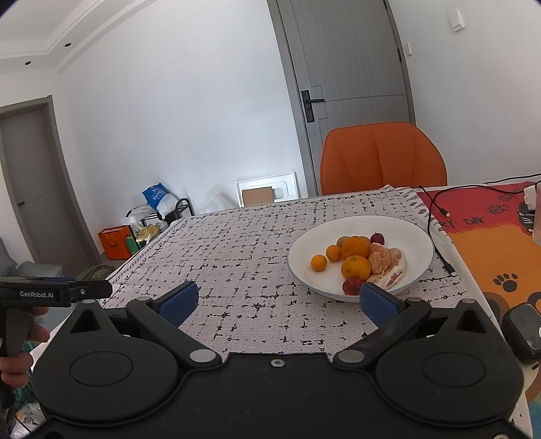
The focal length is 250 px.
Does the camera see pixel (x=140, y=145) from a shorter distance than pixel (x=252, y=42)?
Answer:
No
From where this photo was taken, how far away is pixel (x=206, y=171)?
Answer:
2.00m.
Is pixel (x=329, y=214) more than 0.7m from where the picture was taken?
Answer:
No
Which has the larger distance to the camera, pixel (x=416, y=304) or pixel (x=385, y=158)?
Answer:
The more distant is pixel (x=385, y=158).
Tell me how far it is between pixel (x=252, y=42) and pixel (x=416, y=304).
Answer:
Looks like 2.00m.
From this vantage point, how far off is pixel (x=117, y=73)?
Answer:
I'd say 1.69m.
